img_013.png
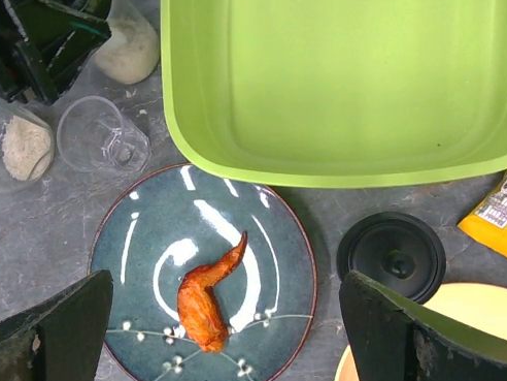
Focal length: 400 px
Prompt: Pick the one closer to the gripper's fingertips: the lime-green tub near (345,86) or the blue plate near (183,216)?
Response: the blue plate

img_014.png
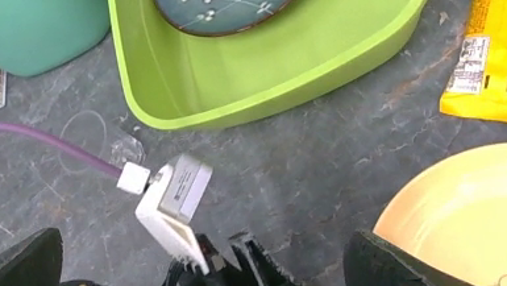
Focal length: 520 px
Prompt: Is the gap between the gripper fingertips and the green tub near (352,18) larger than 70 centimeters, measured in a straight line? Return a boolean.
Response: false

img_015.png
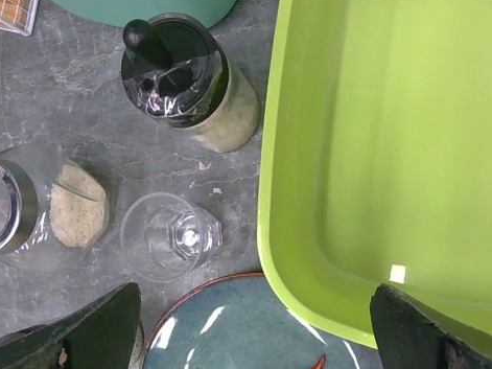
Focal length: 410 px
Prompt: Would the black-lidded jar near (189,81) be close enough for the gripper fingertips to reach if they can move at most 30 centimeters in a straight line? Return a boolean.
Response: true

